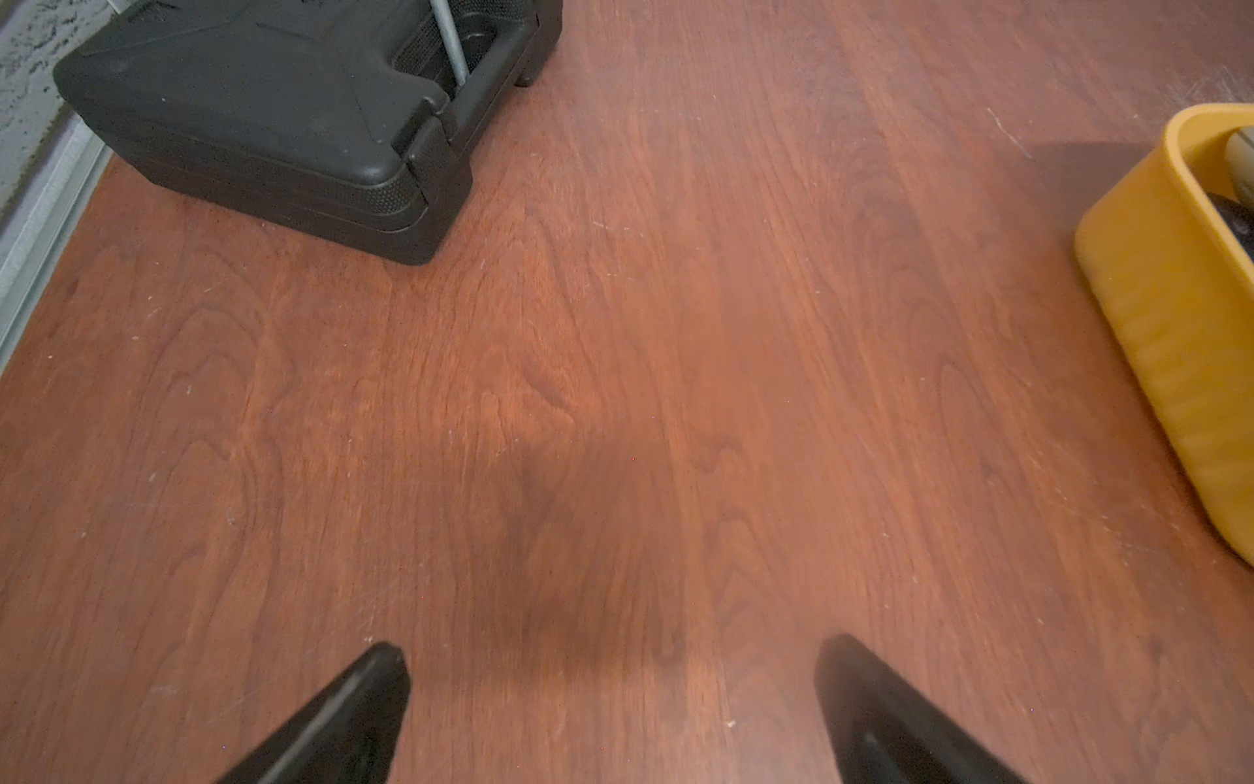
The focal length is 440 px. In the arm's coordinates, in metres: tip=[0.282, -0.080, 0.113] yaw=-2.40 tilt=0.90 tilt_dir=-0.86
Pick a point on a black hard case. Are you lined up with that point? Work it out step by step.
Black hard case: at (285, 110)
Going straight down, the gripper lands at: (608, 634)
Error right in the picture ~ -0.157 m
Error up in the picture ~ 0.213 m
Picture right, in the arm's axes = (cos(yaw), sin(yaw)) = (cos(-2.40), sin(-2.40)) = (-0.737, -0.675)
Picture up, in the arm's axes = (-sin(yaw), cos(yaw)) = (0.675, -0.737)
Move = error right * picture right + error up * picture up = -0.157 * (-0.737, -0.675) + 0.213 * (0.675, -0.737) = (0.259, -0.051) m
Target = tip + move = (0.282, -0.080) + (0.259, -0.051) = (0.541, -0.131) m
Length of the move = sqrt(0.259**2 + (-0.051)**2) = 0.264 m
Lined up (within 0.02 m)? 0.264 >= 0.02, so no
